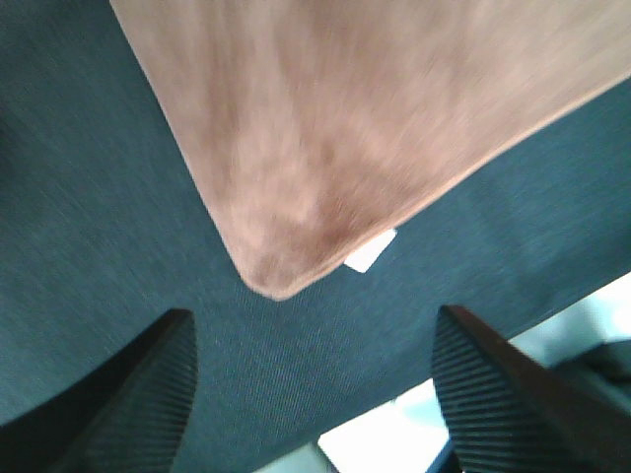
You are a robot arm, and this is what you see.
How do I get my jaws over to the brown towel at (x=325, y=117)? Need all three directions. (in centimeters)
0.8 to the right / 3.2 up / 14.2 forward
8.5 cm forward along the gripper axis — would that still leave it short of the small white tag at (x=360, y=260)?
yep
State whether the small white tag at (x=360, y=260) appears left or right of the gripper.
right
